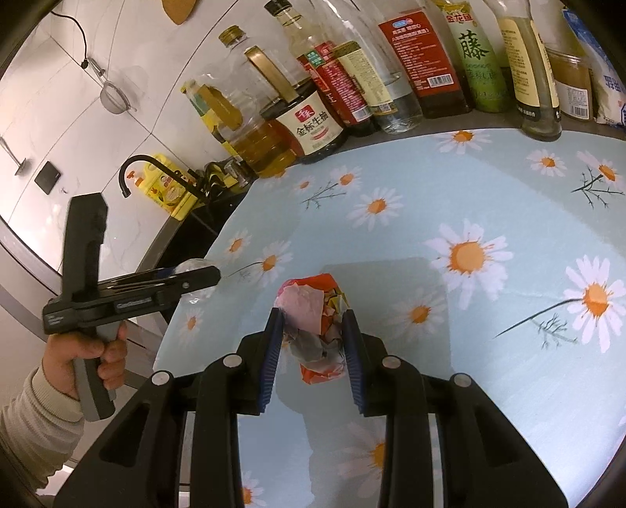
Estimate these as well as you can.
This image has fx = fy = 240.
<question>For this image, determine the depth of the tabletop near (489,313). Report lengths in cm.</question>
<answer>11.2 centimetres</answer>
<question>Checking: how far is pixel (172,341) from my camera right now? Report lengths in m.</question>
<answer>0.320 metres</answer>
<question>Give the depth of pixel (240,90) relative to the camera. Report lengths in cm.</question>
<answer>31.4 centimetres</answer>
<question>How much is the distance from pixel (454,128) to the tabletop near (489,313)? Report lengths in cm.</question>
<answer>22.1 centimetres</answer>
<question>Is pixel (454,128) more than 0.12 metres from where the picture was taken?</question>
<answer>yes</answer>
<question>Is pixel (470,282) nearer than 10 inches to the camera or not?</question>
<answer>yes</answer>
